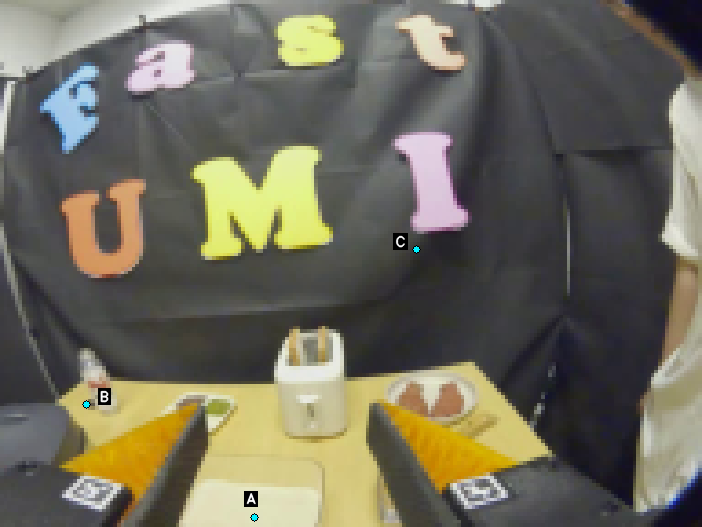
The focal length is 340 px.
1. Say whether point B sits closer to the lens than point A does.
No.
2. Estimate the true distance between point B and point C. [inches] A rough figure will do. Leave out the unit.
40
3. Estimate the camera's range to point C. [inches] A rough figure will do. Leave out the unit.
34
